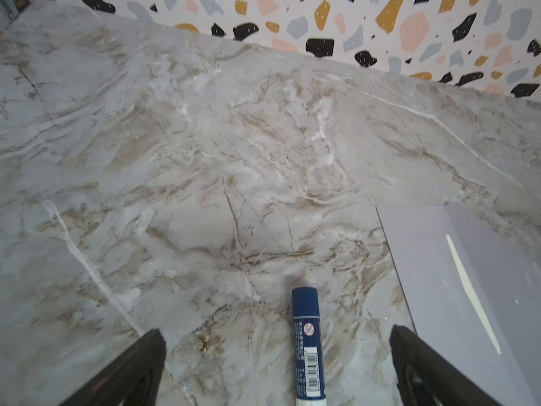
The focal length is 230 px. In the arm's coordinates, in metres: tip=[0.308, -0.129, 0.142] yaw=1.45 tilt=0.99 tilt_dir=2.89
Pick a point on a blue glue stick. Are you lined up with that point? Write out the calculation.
Blue glue stick: pixel (310, 384)
Where the gripper would land if it went straight down: (248, 350)
Gap right in the picture ≈ 0.050 m
Gap up in the picture ≈ -0.023 m
Picture right, in the arm's axes = (cos(yaw), sin(yaw)) = (cos(1.45), sin(1.45)) = (0.121, 0.993)
Picture up, in the arm's axes = (-sin(yaw), cos(yaw)) = (-0.993, 0.121)
Move = gap right × picture right + gap up × picture up = 0.050 × (0.121, 0.993) + (-0.023) × (-0.993, 0.121) = (0.029, 0.047) m
New position = tip + move = (0.308, -0.129) + (0.029, 0.047) = (0.337, -0.082) m
Distance to move = √(0.029² + 0.047²) = 0.055 m
Lined up (within 0.02 m)? 0.055 ≥ 0.02, so no
